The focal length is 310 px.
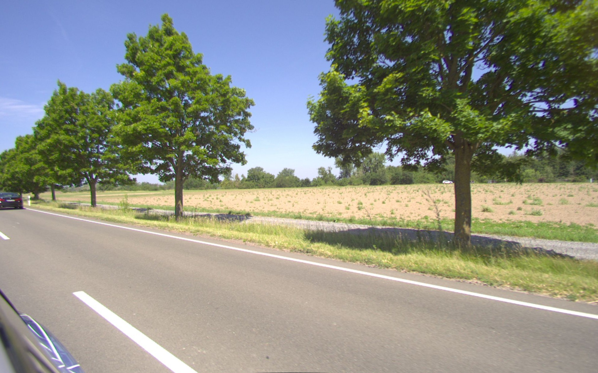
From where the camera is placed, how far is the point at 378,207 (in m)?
29.7

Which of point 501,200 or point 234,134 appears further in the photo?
point 501,200

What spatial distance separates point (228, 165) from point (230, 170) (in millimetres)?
1964

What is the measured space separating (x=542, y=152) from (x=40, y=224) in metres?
20.8

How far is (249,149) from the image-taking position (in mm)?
19713

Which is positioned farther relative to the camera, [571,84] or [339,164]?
[339,164]

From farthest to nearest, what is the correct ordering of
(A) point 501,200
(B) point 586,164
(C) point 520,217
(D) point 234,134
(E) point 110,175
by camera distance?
(A) point 501,200
(E) point 110,175
(C) point 520,217
(D) point 234,134
(B) point 586,164

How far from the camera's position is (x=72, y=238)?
1003 cm

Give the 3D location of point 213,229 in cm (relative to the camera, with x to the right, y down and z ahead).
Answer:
(-306, 163, 1171)

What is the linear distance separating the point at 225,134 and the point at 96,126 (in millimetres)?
14376

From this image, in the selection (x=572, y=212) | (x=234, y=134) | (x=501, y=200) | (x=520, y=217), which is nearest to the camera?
(x=234, y=134)

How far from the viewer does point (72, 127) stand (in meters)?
25.2

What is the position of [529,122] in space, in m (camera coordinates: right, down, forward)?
(3.87, -1.01, 5.12)

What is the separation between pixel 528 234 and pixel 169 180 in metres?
18.1

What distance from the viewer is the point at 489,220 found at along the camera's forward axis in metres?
18.3

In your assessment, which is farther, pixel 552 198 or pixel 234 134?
pixel 552 198

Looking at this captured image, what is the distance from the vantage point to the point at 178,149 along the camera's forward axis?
18182 mm

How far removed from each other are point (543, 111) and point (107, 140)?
96.8ft

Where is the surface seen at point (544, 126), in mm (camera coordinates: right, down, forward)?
(4783, -1089, 5938)

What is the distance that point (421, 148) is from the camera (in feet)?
33.4

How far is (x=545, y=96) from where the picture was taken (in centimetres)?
672

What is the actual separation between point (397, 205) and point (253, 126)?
61.8 ft

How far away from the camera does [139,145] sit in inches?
559
